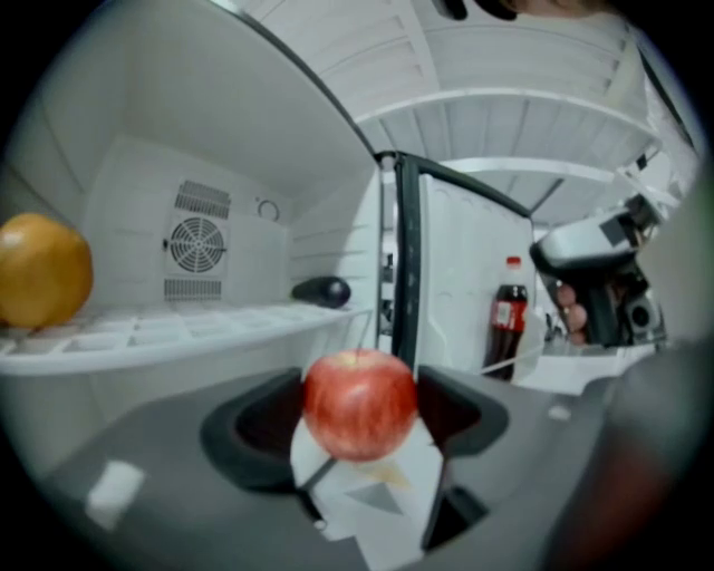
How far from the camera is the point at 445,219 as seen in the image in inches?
9.97

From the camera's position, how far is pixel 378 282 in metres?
0.245

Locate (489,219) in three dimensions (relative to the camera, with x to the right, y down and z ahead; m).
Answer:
(0.264, -0.134, 0.278)

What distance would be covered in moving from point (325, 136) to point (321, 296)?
21.3 centimetres

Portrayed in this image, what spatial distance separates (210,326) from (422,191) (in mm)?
297

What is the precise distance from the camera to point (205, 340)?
66mm

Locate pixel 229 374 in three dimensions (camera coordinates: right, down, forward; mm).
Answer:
(-219, 151, 225)

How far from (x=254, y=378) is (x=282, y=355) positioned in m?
0.279

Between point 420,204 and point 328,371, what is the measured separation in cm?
24.7

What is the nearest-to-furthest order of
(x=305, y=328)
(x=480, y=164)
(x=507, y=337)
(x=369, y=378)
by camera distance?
(x=369, y=378)
(x=305, y=328)
(x=507, y=337)
(x=480, y=164)

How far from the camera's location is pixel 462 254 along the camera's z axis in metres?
0.261

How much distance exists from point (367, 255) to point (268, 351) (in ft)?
0.868

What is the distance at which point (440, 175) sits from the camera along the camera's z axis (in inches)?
9.63

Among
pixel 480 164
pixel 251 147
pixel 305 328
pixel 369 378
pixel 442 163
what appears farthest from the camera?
pixel 442 163

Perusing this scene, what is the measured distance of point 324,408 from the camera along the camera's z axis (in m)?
0.089

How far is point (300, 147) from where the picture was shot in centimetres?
19.5

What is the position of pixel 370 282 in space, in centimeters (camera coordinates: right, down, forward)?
(1.8, -0.4, 24.7)

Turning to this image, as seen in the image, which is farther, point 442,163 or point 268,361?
point 442,163

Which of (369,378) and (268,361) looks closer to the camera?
(369,378)

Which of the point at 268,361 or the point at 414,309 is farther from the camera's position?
the point at 268,361

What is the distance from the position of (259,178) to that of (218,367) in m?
0.333

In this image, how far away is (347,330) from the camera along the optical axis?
0.260m

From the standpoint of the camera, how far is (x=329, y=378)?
9.6cm
